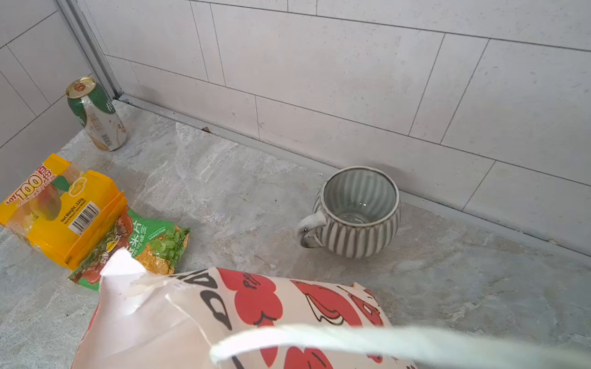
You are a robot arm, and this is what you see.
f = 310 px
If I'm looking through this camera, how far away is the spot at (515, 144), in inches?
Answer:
15.7
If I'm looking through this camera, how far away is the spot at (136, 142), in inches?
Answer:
22.3
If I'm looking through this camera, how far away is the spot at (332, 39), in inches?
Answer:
16.1
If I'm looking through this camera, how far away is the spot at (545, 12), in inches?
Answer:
12.6
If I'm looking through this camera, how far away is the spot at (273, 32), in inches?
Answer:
17.1
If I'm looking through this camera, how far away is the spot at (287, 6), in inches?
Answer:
15.9
